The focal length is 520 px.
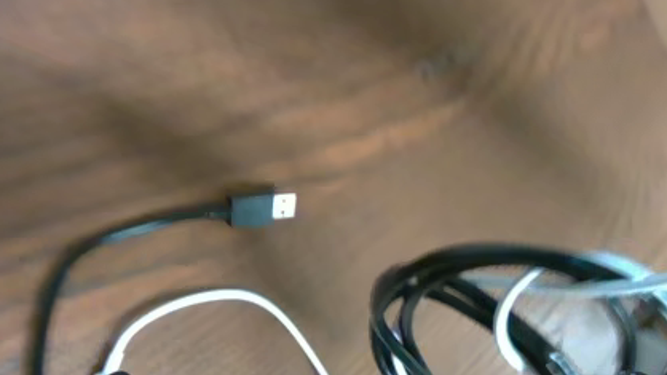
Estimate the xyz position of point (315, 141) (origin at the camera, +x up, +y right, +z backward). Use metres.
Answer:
(0.025, -0.009, -0.292)

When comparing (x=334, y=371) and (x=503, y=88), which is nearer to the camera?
(x=334, y=371)

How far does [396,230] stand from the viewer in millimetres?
308

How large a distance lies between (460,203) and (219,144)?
6.78 inches

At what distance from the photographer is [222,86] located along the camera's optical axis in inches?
10.53

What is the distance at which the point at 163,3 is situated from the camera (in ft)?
0.861

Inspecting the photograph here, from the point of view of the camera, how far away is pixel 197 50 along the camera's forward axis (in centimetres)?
26.5

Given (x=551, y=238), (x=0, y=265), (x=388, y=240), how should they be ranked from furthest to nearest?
(x=551, y=238) → (x=388, y=240) → (x=0, y=265)

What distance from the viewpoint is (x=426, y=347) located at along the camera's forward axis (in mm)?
296

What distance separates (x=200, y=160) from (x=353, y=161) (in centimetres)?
9.2

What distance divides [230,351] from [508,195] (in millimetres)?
246

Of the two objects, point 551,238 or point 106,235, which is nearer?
point 106,235

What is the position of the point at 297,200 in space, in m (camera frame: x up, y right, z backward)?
(-0.007, -0.018, -0.274)

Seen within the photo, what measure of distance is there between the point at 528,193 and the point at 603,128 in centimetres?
18.4

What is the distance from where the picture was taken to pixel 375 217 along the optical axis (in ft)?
0.988

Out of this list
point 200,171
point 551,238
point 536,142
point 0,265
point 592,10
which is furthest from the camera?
point 592,10

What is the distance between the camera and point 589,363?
0.388 meters

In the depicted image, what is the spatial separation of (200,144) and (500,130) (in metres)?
0.247

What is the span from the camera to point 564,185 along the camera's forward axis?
0.439 metres

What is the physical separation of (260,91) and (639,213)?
17.12 inches

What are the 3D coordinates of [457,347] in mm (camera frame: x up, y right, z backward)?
(-99, 77, -310)

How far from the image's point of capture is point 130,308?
21.2 cm

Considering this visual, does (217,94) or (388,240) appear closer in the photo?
(217,94)
